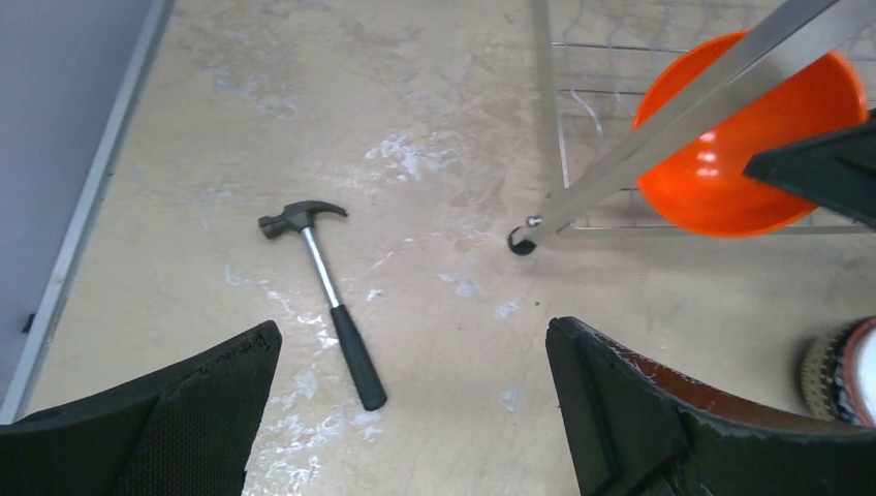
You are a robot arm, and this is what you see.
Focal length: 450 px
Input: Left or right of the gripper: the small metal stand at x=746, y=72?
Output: It's right for the small metal stand at x=746, y=72.
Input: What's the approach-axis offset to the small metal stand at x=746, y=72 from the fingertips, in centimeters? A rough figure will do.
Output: 6cm forward.
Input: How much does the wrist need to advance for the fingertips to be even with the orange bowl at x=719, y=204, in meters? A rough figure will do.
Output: 0.12m along the approach axis.
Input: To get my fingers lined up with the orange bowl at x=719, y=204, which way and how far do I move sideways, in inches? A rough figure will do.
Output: 7in right or so.
